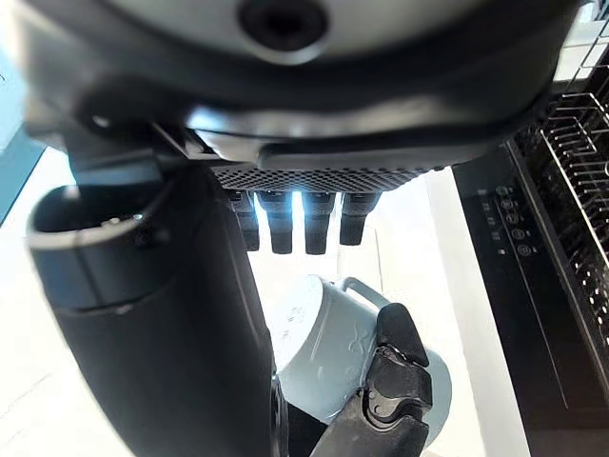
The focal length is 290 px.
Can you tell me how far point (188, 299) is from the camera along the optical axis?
0.182 feet

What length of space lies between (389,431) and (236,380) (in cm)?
6.2

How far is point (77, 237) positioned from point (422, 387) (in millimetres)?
111

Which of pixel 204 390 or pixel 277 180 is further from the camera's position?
pixel 277 180

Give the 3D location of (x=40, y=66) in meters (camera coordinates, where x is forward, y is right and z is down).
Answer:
(0.040, -0.037, -0.025)

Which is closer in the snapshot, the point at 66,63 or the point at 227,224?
the point at 66,63

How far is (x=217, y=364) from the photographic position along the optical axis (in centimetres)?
6.2

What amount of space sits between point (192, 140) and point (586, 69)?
2.490 feet

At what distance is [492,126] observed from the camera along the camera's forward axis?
0.051 meters

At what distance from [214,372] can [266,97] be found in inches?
2.16

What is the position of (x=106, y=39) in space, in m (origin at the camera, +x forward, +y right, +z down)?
(0.037, -0.026, -0.026)

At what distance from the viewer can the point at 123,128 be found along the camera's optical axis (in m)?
0.049

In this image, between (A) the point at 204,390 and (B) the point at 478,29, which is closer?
(B) the point at 478,29

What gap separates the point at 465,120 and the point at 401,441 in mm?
98

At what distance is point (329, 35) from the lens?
0.124 feet

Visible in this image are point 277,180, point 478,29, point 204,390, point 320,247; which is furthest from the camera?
point 320,247

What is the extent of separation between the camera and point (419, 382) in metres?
0.104

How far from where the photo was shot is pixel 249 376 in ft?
0.228

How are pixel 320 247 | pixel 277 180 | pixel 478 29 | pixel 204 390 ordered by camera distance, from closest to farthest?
pixel 478 29
pixel 204 390
pixel 277 180
pixel 320 247

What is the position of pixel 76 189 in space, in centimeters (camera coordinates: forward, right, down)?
(5.1, -4.0, -0.9)

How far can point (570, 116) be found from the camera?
48.1 cm

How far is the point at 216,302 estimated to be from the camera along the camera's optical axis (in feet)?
0.200

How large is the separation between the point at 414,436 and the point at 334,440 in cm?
2.7
